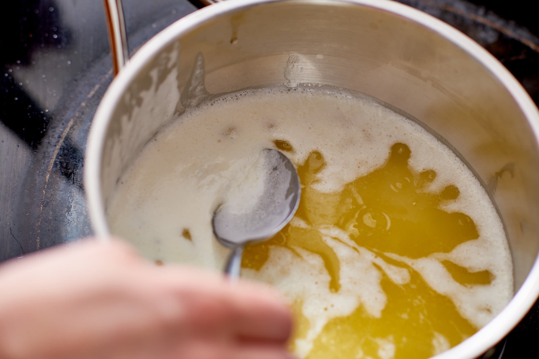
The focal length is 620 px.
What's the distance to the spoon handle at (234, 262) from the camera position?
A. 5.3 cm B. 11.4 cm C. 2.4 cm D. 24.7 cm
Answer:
D. 24.7 cm
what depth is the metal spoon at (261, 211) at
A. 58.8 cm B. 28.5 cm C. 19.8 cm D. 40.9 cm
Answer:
B. 28.5 cm
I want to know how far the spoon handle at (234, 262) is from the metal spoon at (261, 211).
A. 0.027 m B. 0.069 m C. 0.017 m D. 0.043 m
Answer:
D. 0.043 m
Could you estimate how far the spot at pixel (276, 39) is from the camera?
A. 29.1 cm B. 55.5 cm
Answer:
A. 29.1 cm
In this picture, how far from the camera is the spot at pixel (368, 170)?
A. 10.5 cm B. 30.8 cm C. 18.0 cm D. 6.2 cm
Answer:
B. 30.8 cm
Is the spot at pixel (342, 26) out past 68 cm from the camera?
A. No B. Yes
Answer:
A. No
